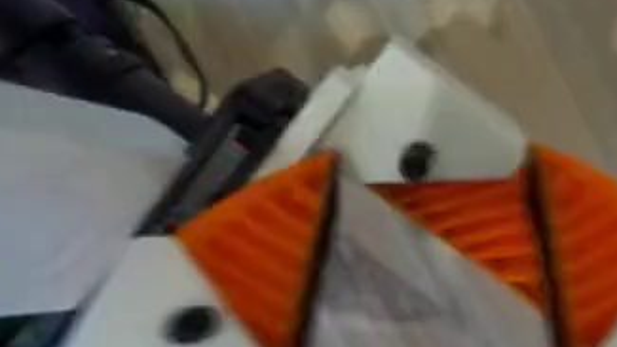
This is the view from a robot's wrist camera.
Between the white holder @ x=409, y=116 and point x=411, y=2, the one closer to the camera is the white holder @ x=409, y=116.
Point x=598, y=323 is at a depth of 4.5 inches.
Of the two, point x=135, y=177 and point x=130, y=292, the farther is point x=135, y=177.
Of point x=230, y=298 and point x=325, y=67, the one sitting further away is point x=325, y=67.
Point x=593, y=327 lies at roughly 4.4 inches from the camera.
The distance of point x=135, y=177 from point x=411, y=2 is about 8.2 inches.
